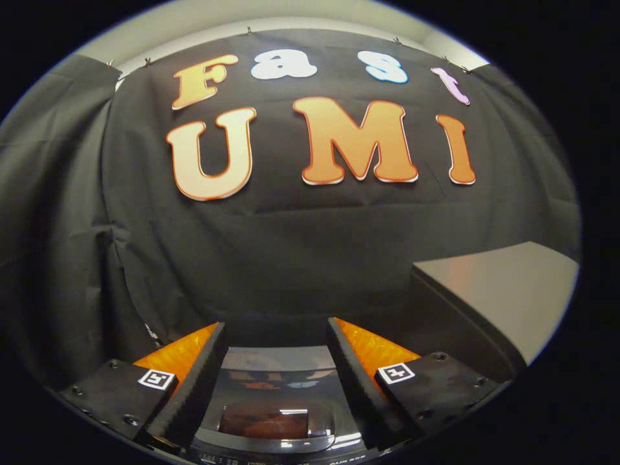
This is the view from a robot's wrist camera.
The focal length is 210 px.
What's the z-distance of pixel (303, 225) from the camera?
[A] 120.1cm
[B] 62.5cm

[B]

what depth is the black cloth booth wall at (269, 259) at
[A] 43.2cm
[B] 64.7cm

[B]

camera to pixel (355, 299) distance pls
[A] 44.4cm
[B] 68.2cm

[B]

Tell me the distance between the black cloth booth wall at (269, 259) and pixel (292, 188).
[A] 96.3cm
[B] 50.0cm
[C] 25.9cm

[C]

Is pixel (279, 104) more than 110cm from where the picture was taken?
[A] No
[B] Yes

[A]

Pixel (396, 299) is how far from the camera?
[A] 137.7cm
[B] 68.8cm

[B]

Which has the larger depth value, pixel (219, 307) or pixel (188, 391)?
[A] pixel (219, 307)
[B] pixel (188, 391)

[A]

